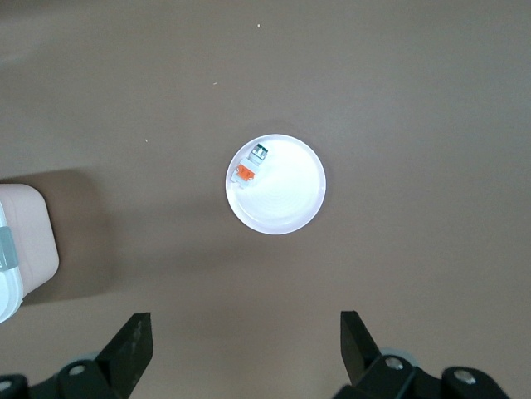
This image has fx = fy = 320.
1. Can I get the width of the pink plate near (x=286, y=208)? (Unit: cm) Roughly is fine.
The pink plate near (x=286, y=208): about 19 cm.
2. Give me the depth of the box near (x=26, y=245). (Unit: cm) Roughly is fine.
Approximately 54 cm.
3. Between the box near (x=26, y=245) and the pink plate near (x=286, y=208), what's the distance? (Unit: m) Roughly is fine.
~0.46 m
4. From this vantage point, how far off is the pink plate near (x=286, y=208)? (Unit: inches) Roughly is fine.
24 in, roughly.
